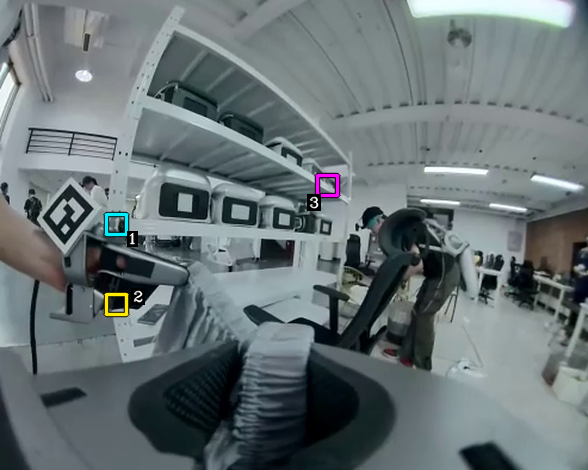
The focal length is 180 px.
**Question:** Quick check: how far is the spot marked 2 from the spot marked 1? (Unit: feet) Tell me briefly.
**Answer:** ~0.4 feet

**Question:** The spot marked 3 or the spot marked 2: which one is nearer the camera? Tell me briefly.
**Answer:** The spot marked 2, I think.

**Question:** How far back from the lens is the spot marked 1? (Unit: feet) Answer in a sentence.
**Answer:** That's 0.6 feet.

